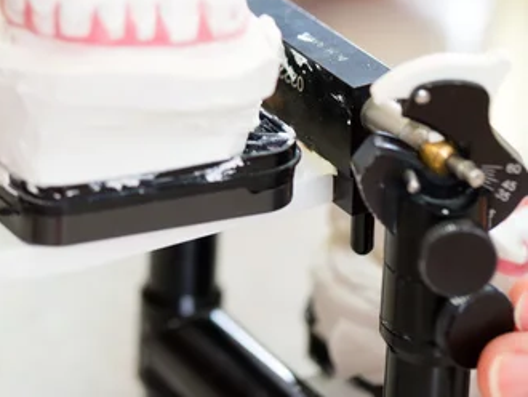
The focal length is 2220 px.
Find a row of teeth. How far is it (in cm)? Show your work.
Location: (127, 10)
Edge pixels: (2, 7), (248, 13)
Size in pixels = √((248 − 2)² + (13 − 7)²) = 246 px
Real size ≈ 5.7 cm
Depth = focal length × real size ÷ size in pixels = 2220 × 5.7 ÷ 246 = 51.4 cm
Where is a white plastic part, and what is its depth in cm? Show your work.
Location: (442, 71)
Edge pixels: (370, 88), (509, 63)
Size in pixels = √((509 − 370)² + (88 − 63)²) = 141 px
Real size ≈ 3.3 cm
Depth = focal length × real size ÷ size in pixels = 2220 × 3.3 ÷ 141 = 52.0 cm
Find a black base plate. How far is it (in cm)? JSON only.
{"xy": [146, 194], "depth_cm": 52.2}
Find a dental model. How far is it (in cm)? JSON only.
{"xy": [109, 61], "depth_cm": 51.2}
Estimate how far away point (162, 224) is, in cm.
52.6
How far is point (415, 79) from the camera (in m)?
0.52
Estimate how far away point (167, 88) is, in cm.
51.5
